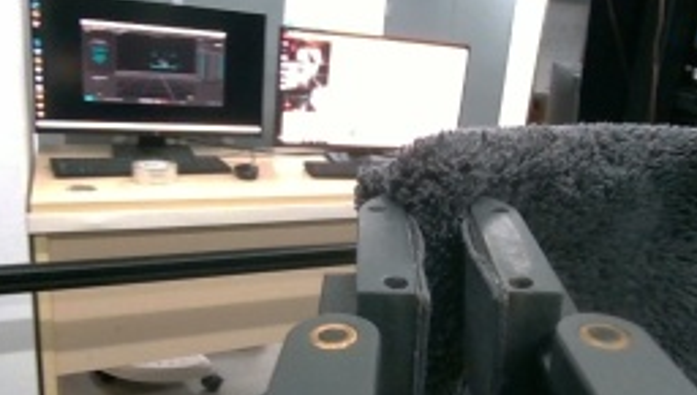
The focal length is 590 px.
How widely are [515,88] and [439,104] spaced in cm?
374.8

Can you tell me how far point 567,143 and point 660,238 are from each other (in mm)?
39

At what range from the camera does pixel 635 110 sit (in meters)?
1.452

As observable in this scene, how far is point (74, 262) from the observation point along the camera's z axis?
3.303 feet

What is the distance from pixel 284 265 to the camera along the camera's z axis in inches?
45.11

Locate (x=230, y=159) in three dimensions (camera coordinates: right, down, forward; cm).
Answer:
(-33.7, -10.8, 171.2)

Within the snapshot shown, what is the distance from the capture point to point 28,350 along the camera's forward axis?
1.283 m

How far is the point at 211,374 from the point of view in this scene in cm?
188.0

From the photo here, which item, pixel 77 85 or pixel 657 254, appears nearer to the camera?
pixel 657 254

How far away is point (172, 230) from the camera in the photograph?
4.370 ft

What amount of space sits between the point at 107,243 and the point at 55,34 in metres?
0.606

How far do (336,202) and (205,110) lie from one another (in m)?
0.516

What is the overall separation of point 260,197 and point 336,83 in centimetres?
52.6

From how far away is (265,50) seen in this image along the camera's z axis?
1.760 meters

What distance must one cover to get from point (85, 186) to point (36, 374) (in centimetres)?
42.5

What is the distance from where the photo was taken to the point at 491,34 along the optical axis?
16.753ft

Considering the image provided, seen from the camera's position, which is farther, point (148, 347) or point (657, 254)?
point (148, 347)

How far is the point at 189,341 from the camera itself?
1.479 m

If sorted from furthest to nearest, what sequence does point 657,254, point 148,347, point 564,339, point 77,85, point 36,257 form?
point 77,85 > point 148,347 > point 36,257 > point 657,254 > point 564,339

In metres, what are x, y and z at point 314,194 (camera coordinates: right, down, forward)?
(-0.086, -0.006, 1.529)

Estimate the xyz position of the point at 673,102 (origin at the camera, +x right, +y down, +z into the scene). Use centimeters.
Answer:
(81.9, -24.0, 145.3)

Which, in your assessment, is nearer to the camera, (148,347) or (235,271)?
(235,271)

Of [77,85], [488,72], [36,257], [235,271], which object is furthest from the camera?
[488,72]
